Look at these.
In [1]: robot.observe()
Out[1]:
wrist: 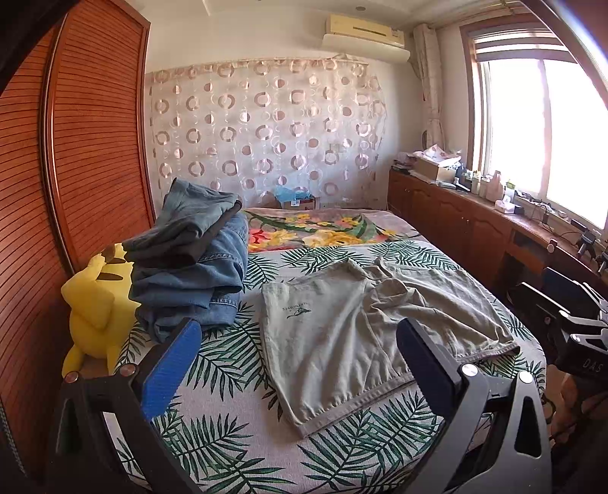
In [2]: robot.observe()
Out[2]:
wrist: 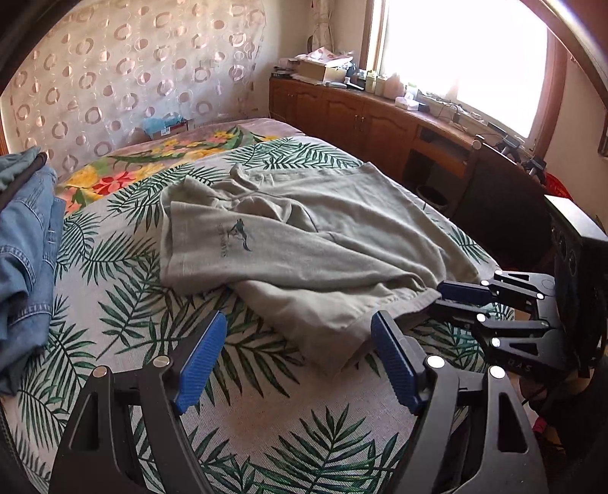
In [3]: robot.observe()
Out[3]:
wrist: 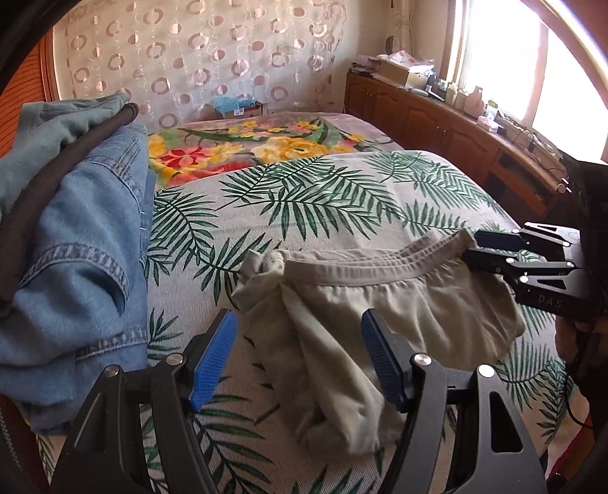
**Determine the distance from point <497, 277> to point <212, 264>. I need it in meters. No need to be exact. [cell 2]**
0.3 m.

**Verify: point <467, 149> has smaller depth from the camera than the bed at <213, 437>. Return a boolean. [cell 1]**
False

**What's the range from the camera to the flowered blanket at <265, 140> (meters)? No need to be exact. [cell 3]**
1.0 m.

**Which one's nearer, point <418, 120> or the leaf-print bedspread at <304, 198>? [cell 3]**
The leaf-print bedspread at <304, 198>.

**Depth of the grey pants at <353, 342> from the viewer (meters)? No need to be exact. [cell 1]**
0.3 m.

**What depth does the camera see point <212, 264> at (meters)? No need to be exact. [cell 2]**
0.2 m.

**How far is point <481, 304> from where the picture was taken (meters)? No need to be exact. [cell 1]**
0.3 m.

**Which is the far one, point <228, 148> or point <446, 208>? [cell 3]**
Point <228, 148>.

